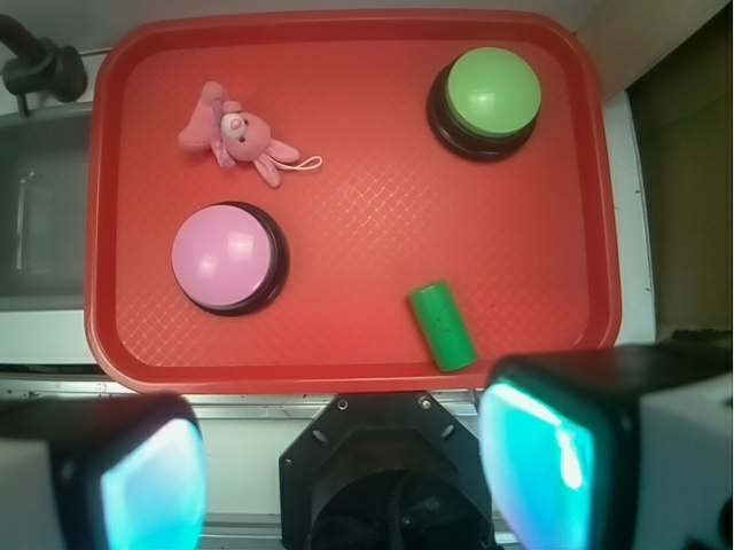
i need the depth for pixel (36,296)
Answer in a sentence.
Pixel (36,296) appears at a camera distance of 30.3 cm.
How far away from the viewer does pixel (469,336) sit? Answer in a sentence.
Pixel (469,336) lies at roughly 28.2 cm from the camera.
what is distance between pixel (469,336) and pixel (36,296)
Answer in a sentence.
The estimated distance from pixel (36,296) to pixel (469,336) is 35.8 cm.
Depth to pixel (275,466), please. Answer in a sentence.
Relative to the camera, pixel (275,466) sits at a depth of 29.3 cm.
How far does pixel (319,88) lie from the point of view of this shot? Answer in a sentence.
From where the picture was taken, pixel (319,88) is about 30.9 cm away.
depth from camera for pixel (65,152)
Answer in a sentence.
Pixel (65,152) lies at roughly 31.0 cm from the camera.
